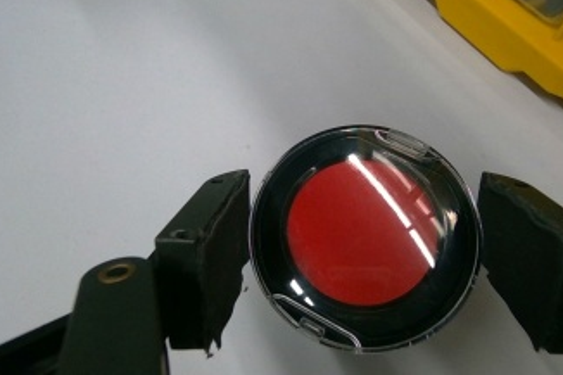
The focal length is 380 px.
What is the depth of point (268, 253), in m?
0.082
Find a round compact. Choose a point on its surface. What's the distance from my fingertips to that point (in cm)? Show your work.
Where the fingertips would meet: at (355, 189), depth ≈ 11.2 cm
Round compact: at (365, 228), depth ≈ 8.3 cm
Ahead = object depth - fingertip depth = 8.3 - 11.2 = -2.9 cm
Right of the fingertips ≈ 0.0 cm
Down from the fingertips ≈ 0.7 cm
Total distance = sqrt(ahead^2 + right^2 + down^2) = sqrt((-2.9)^2 + 0.0^2 + 0.7^2) = 3.0 cm
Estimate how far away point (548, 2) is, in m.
0.167
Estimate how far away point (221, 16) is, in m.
0.212
